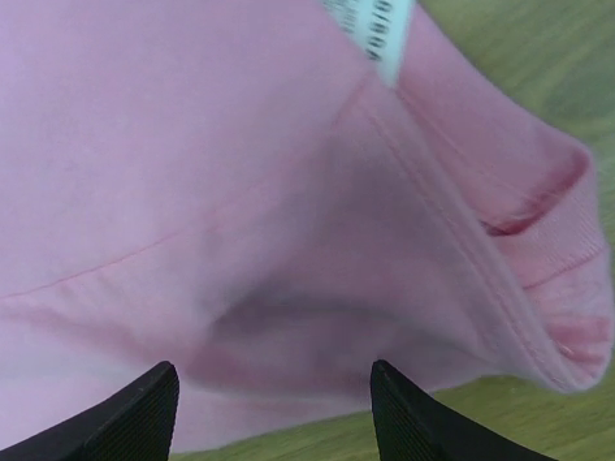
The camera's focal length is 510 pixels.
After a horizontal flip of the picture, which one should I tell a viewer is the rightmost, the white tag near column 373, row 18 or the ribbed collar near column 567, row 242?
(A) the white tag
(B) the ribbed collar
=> A
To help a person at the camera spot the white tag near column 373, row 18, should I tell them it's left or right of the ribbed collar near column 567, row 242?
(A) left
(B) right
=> A
